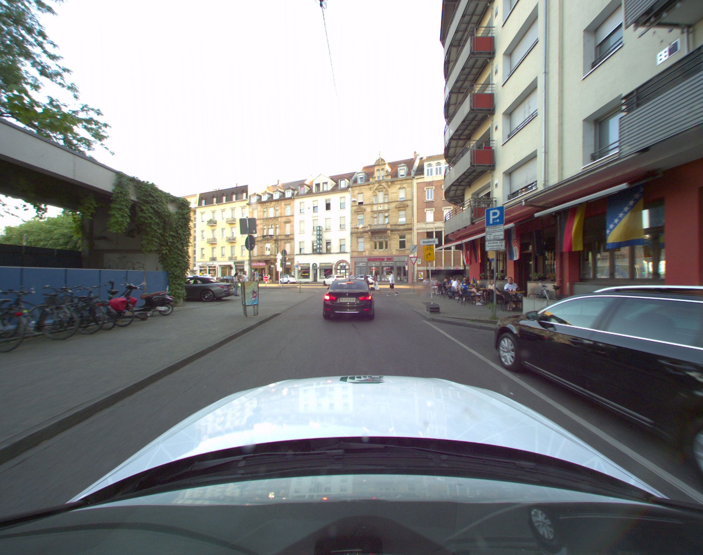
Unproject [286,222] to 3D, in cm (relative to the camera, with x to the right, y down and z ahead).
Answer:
(-1231, -1040, 5158)

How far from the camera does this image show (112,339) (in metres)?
6.26

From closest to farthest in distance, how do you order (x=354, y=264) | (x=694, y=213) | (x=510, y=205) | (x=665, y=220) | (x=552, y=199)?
(x=694, y=213) < (x=665, y=220) < (x=552, y=199) < (x=510, y=205) < (x=354, y=264)

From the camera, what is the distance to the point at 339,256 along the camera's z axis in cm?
4703

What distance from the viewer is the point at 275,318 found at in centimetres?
1014

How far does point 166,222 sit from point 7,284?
20.1ft

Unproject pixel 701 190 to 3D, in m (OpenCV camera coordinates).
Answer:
(7.48, -1.83, 5.47)

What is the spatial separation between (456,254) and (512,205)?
30.9m

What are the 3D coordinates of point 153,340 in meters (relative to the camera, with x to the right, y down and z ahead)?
(-4.42, 1.39, 6.11)

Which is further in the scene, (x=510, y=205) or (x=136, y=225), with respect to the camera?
(x=136, y=225)

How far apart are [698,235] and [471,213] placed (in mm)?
7990

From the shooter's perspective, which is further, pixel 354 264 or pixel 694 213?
pixel 354 264

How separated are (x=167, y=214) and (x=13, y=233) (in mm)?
37021

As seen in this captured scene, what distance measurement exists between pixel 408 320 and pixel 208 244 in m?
62.1

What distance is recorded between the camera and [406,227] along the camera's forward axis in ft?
138

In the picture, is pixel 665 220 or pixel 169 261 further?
pixel 169 261

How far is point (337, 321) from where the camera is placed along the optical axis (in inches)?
342

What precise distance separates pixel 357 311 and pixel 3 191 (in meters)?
12.6

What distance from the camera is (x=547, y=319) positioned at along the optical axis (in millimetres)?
3710

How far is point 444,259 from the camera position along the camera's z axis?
39943 millimetres

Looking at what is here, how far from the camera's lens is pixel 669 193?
19.5 feet

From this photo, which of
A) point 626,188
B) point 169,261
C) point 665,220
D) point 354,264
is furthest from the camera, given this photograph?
point 354,264

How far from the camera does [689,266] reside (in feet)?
18.4
